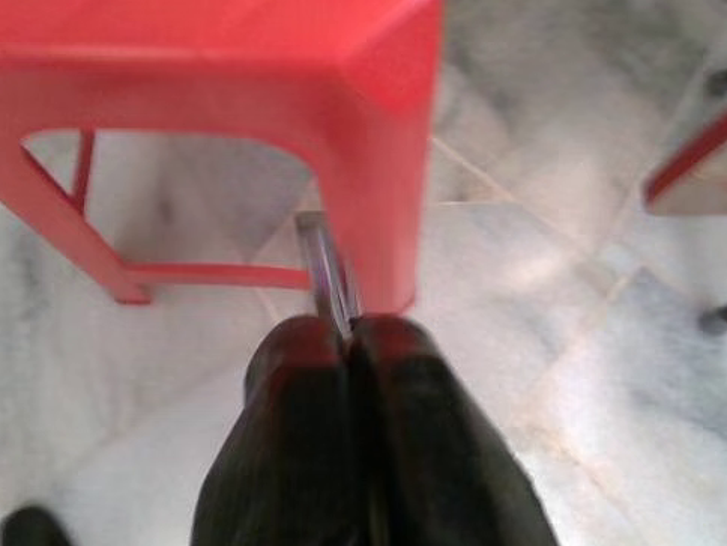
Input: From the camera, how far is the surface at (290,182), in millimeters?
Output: Approx. 682 millimeters
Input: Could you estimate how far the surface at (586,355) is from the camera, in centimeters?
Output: Approx. 66.3 centimeters
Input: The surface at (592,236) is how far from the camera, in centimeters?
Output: Approx. 68.7 centimeters
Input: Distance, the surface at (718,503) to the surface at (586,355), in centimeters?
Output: Approx. 19.7 centimeters
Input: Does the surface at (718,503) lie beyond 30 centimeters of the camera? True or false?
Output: True
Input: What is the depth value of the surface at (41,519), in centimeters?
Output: Approx. 60.1 centimeters
